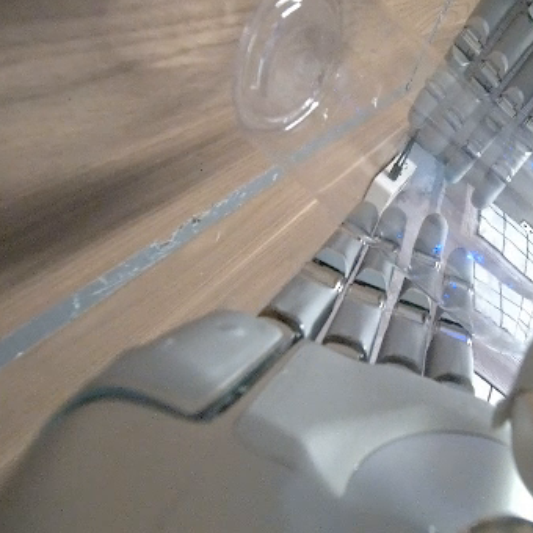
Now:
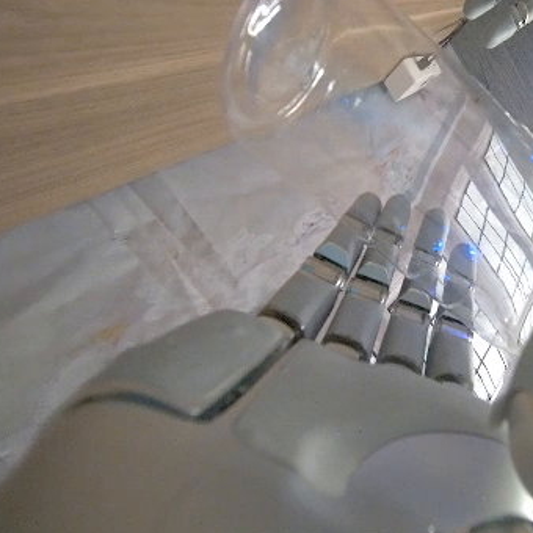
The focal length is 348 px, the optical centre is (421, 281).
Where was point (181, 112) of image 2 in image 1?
hidden
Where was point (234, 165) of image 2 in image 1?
hidden
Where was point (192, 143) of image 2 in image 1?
hidden
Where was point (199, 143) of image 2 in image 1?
hidden
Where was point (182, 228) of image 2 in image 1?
hidden
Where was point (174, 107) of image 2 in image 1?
hidden
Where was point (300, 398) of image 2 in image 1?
moved
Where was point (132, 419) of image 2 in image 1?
on the gripper
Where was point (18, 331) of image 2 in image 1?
out of view
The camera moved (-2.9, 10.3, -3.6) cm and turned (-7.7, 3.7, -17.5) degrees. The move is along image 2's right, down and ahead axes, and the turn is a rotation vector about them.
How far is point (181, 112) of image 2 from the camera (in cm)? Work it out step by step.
In image 1: hidden, so can't triangulate
Depth: about 32.7 cm
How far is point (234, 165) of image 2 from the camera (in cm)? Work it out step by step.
In image 1: hidden, so can't triangulate
Depth: about 45.2 cm
